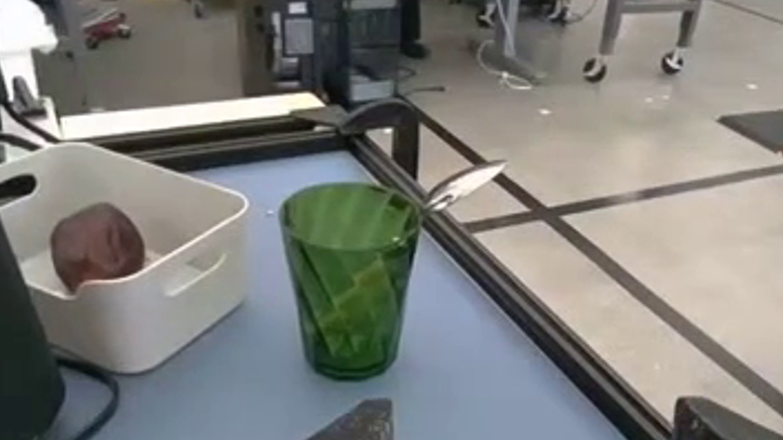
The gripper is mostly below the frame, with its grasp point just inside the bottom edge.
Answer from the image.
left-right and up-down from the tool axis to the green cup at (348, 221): 3.5 in to the left; 2.5 in down
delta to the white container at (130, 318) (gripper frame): 8.5 in to the left; 4.3 in down; 12.2 in forward
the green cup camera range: 19.0 in
